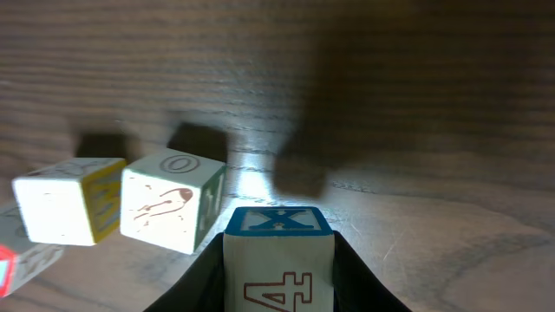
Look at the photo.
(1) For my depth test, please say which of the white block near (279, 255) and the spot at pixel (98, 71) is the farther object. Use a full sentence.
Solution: Given the white block near (279, 255) and the spot at pixel (98, 71), the farther one from the lens is the spot at pixel (98, 71).
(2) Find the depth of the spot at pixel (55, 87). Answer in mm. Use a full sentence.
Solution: The spot at pixel (55, 87) sits 131 mm from the camera.
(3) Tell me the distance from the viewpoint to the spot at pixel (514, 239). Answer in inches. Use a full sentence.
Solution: The distance between the lens and the spot at pixel (514, 239) is 4.6 in.
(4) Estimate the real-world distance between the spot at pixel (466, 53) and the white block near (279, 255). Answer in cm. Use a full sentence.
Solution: The vector from the spot at pixel (466, 53) to the white block near (279, 255) has a length of 9.7 cm.
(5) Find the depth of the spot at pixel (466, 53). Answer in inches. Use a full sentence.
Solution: From the viewpoint of this photo, the spot at pixel (466, 53) is 4.0 in away.
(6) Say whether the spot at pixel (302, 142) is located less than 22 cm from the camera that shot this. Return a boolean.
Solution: True
